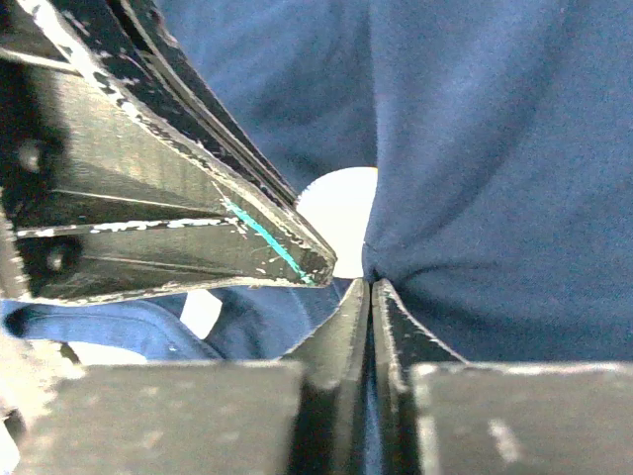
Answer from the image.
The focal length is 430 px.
[INFO] the clothing at (x=571, y=128) depth (from camera): 142 millimetres.
[INFO] side shift to align with the clothing at (x=571, y=128): Right by 67 millimetres.
